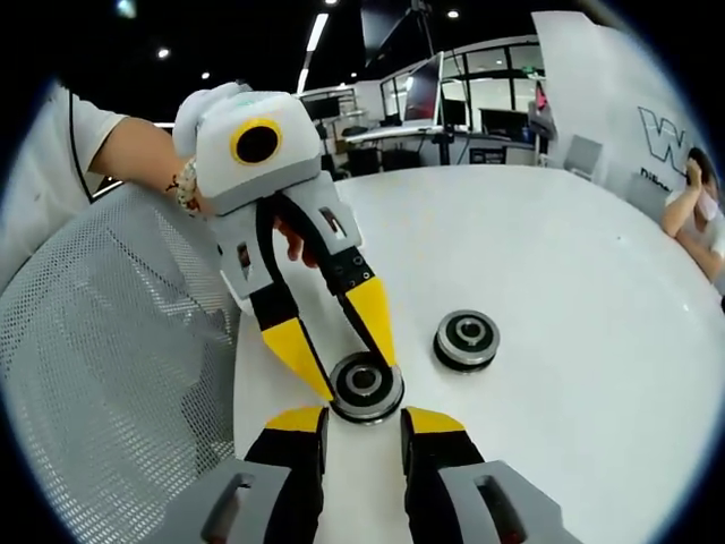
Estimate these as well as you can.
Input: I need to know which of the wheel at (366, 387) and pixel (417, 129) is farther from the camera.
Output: Pixel (417, 129).
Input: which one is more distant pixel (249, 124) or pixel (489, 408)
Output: Pixel (489, 408).
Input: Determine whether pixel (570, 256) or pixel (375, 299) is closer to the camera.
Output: Pixel (375, 299).
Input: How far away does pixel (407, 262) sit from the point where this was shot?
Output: Around 23.5 centimeters.
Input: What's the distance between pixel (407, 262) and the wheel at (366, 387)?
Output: Around 14.4 centimeters.
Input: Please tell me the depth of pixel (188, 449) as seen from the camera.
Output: Around 9.8 centimeters.
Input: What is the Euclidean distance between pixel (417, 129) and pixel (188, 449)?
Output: Around 71.2 centimeters.
